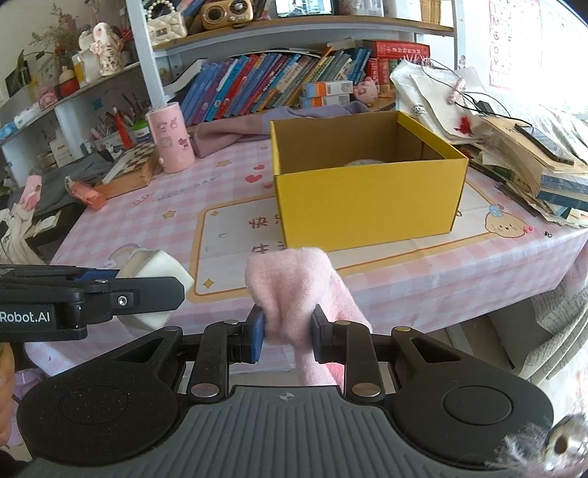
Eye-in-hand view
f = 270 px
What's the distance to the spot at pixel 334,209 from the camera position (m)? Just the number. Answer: 0.303
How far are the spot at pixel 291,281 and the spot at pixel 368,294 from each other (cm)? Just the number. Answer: 19.4
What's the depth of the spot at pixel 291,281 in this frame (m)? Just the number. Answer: 0.136
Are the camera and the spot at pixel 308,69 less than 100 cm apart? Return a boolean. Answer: True
